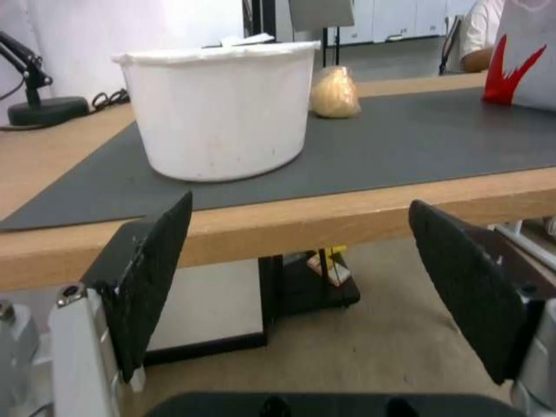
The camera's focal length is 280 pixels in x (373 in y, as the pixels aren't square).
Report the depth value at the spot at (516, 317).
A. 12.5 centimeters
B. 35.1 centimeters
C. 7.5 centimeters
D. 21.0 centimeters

C

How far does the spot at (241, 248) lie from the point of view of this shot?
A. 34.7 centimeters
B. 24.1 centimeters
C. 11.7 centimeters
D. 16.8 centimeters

B

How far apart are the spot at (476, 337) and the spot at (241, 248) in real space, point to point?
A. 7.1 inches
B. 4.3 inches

A

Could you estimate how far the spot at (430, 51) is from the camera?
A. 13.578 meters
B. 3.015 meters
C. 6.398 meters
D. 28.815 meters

B

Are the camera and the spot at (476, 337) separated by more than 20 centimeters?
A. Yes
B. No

B

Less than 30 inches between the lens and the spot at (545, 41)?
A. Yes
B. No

A

